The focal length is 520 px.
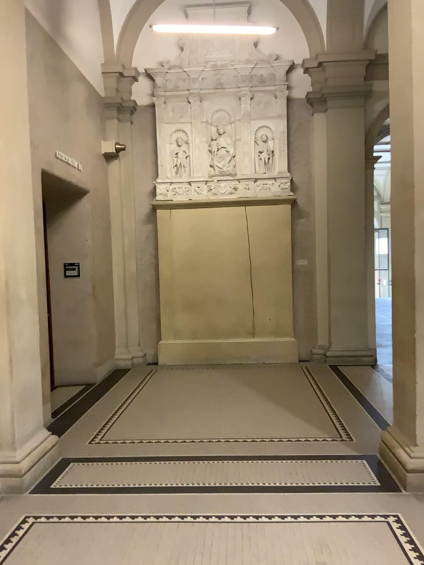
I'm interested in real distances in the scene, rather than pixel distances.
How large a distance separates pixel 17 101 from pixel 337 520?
3.77 m

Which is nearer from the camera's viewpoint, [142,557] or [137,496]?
[142,557]

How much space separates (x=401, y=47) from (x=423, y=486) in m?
3.07

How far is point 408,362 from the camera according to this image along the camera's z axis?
3.74m

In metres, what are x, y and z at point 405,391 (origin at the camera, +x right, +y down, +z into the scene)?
(1.41, 0.79, 3.78)

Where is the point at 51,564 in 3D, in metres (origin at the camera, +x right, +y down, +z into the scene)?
(-0.87, 1.54, 2.83)

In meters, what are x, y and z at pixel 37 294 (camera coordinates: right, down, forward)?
(-1.43, 0.09, 4.26)

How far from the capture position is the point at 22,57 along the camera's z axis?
4.15 meters

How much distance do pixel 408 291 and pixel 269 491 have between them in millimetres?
1740

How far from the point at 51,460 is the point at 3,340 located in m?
1.12

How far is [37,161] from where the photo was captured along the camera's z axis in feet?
14.1

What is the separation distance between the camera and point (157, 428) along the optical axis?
4.99 meters

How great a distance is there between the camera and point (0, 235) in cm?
382

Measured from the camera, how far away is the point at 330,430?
4.79m

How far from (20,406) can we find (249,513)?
1.95 metres

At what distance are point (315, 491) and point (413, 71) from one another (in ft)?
9.80

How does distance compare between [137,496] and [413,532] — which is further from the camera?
[137,496]

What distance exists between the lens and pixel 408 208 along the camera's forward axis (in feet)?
12.0

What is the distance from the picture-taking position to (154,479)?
3.94 m

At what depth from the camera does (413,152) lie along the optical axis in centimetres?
359
